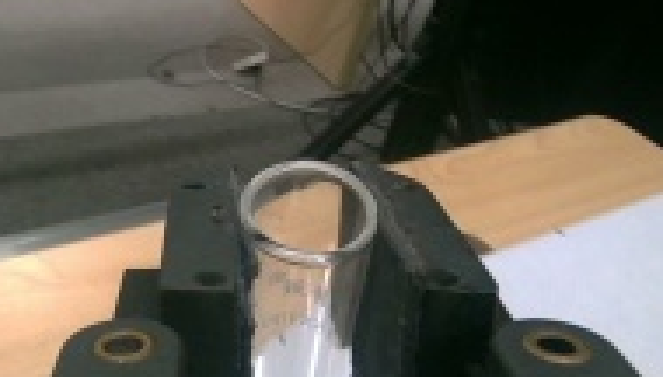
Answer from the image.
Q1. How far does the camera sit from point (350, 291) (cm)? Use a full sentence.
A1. The distance from the camera to point (350, 291) comes out to 9.5 centimeters.

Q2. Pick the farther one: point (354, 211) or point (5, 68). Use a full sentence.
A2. Of point (354, 211) and point (5, 68), the more remote from the camera is point (5, 68).

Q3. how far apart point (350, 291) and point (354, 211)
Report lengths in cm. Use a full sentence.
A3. As the crow flies, point (350, 291) to point (354, 211) is 1.1 centimeters.

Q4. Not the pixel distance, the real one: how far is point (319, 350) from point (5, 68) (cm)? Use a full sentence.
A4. Measured point to point, point (319, 350) and point (5, 68) are 182.7 centimeters apart.

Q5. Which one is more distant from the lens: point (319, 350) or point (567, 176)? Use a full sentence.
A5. For point (319, 350) versus point (567, 176), the deeper object is point (567, 176).

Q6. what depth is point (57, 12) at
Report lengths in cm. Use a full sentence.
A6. The depth of point (57, 12) is 200.8 centimeters.

